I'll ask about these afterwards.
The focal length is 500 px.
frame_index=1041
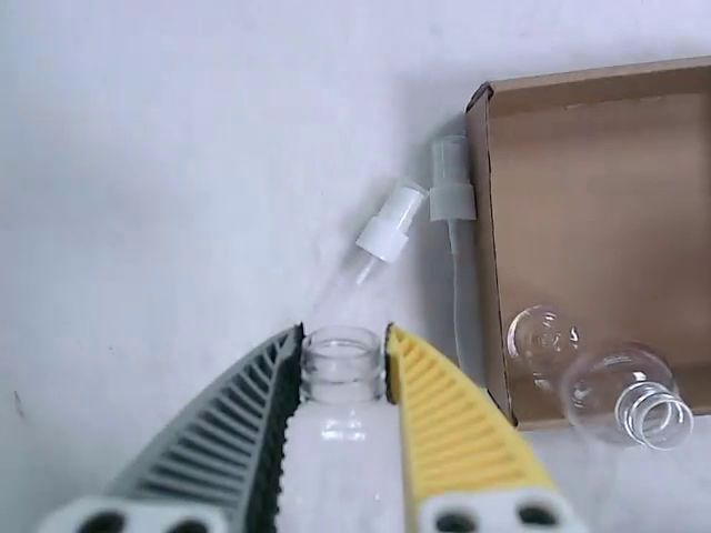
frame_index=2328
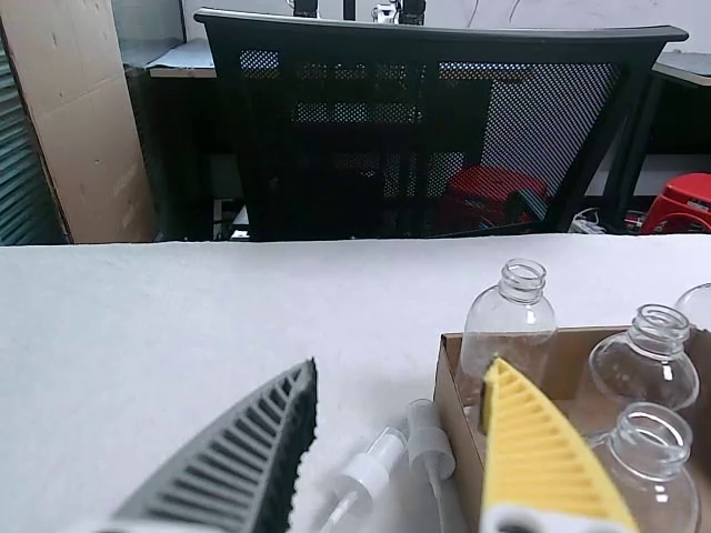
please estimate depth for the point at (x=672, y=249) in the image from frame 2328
~0.554 metres
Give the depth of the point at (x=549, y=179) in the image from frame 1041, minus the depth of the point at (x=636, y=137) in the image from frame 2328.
-1.568 metres
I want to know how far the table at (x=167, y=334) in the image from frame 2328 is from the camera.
~0.427 metres
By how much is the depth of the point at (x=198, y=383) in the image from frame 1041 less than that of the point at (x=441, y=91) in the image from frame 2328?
0.418 metres
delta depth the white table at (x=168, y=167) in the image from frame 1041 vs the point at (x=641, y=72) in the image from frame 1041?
~0.056 metres
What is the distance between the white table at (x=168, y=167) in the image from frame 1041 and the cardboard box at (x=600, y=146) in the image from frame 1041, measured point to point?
~0.230 metres
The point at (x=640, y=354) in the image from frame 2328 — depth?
~0.246 metres
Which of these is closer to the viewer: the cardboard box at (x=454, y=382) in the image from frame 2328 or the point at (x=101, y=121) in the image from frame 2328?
The cardboard box at (x=454, y=382) in the image from frame 2328
